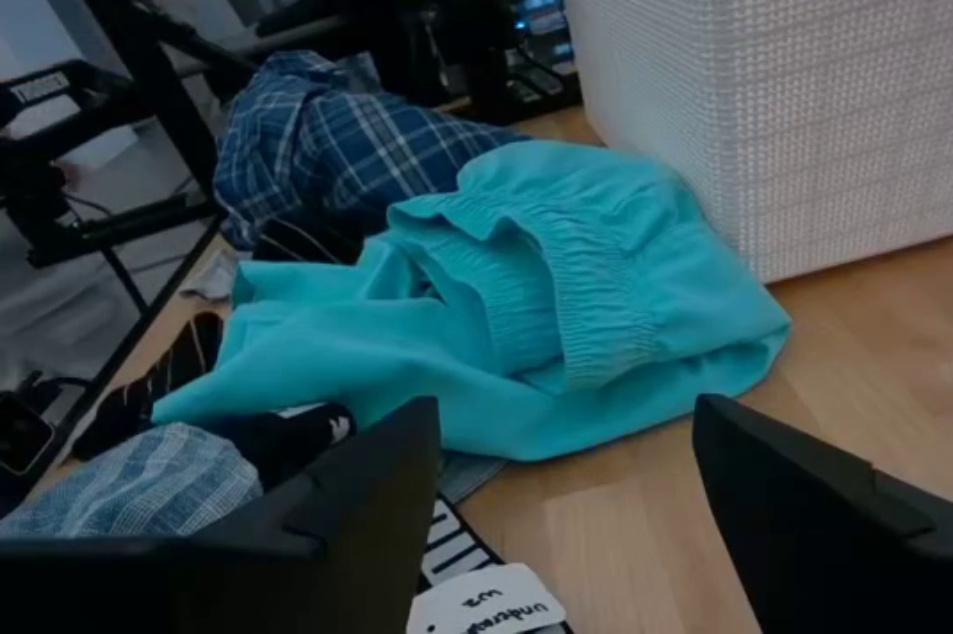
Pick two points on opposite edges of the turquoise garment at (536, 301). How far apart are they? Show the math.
True span: about 24.3 cm
Edges: (233, 414), (714, 235)
Span in pixels = sqrt((714 - 233)^2 + (414 - 235)^2) = 513 px
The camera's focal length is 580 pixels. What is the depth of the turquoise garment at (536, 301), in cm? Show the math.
Depth = focal length * true span / span in pixels = 580 * 24.3 / 513 = 27.5 cm
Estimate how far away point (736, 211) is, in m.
0.29
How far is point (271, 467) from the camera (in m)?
0.23
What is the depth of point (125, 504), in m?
0.17
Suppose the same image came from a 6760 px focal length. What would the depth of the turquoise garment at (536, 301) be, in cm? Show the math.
Depth = focal length * true span / span in pixels = 6760 * 24.3 / 513 = 320.2 cm
